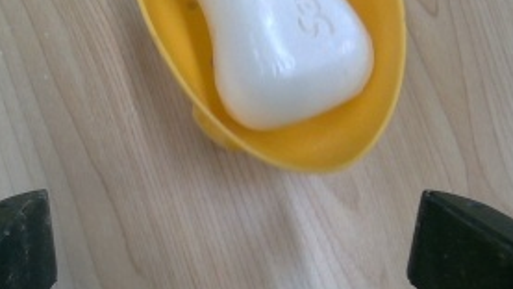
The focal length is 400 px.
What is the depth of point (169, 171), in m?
0.170
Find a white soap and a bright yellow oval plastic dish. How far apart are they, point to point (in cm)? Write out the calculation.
White soap: pixel (293, 58), depth ≈ 11.4 cm
Bright yellow oval plastic dish: pixel (323, 143), depth ≈ 12.5 cm
Gap across the image ≈ 2.6 cm
Depth gap = 12.5 - 11.4 = 1.1 cm
Total distance = sqrt(gap across the image^2 + depth gap^2) = sqrt(2.6^2 + 1.1^2) = 2.8 cm
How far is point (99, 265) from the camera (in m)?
0.167
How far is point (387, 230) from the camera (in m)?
0.169
